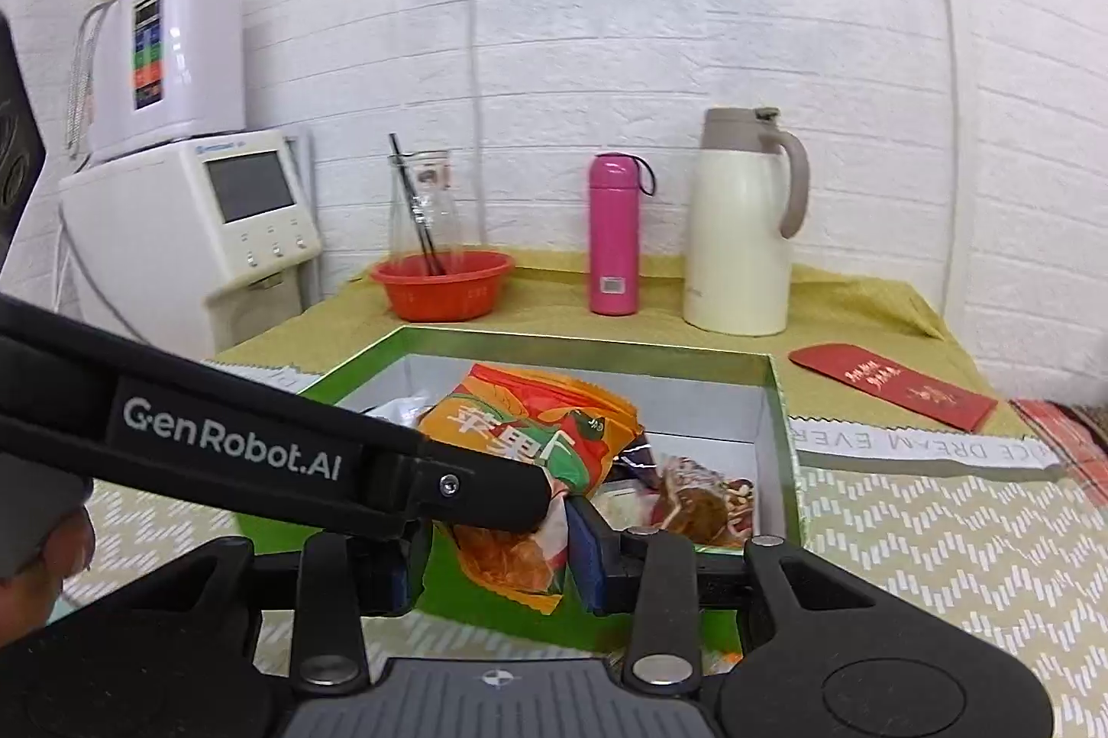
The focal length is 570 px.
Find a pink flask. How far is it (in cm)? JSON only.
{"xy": [618, 187], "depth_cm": 64.8}
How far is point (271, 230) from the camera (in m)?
0.780
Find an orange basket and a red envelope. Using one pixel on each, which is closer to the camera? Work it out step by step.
Orange basket: pixel (465, 294), depth: about 67.1 cm
Red envelope: pixel (855, 366), depth: about 49.0 cm
Compare the depths: 49.0 < 67.1
Closer to the camera: red envelope
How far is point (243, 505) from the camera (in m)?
0.070
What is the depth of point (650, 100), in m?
0.661
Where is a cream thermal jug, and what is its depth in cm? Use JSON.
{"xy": [749, 191], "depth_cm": 55.8}
